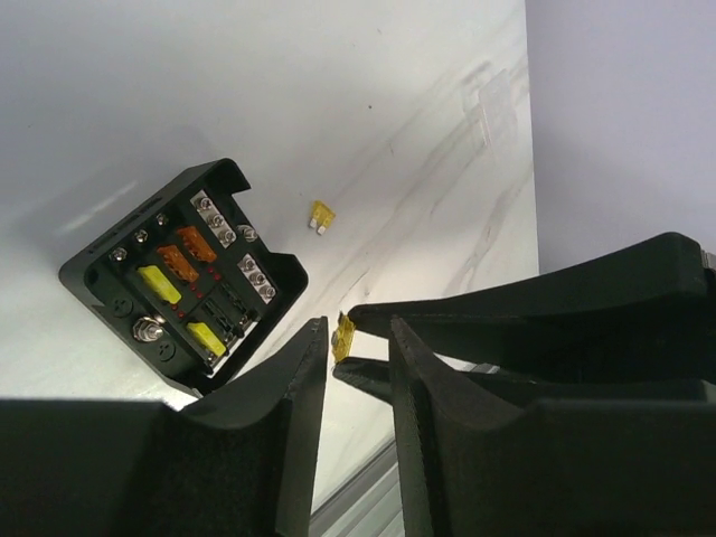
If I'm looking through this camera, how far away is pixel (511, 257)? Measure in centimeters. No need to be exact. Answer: roughly 58 centimeters
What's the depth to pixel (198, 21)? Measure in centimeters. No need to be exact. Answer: roughly 23 centimeters
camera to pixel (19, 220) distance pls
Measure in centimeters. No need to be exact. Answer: roughly 17 centimeters
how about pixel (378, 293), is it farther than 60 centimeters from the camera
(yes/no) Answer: no
